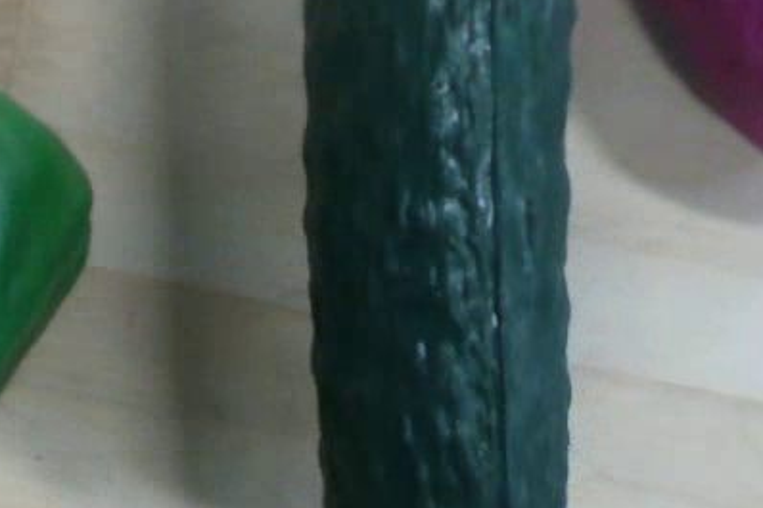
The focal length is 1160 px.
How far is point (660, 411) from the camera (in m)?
0.245
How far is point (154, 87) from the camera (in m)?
0.222
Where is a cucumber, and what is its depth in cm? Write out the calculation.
Pixel: (445, 344)
Edges: (315, 385), (570, 385)
Span in the image = 570 - 315 = 255 px
Actual span ≈ 3.2 cm
Distance = focal length * actual span / span in the image = 1160 * 3.2 / 255 = 14.6 cm
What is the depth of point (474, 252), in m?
0.135
